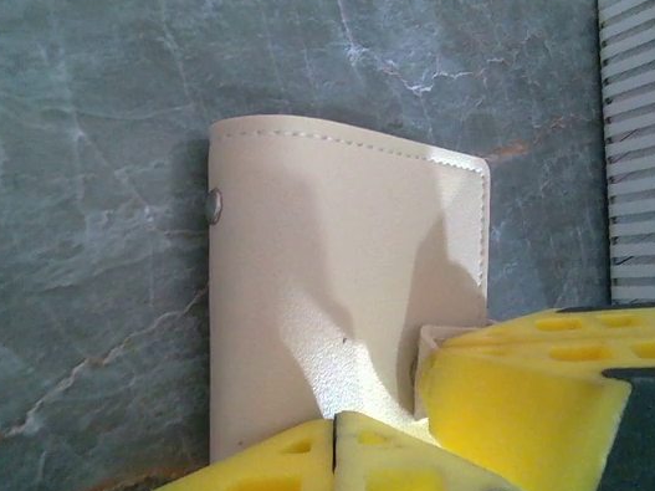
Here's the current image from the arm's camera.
distance camera to the card holder seen at 343,260: 9.4 cm.
viewer distance to the spot at 357,468: 6.9 cm.
further back: the spot at 605,210 or the spot at 61,387: The spot at 605,210.
real distance the card holder seen at 343,260 to the spot at 568,428: 4.8 cm.
true distance the spot at 301,256 to the spot at 605,210: 20.0 cm.
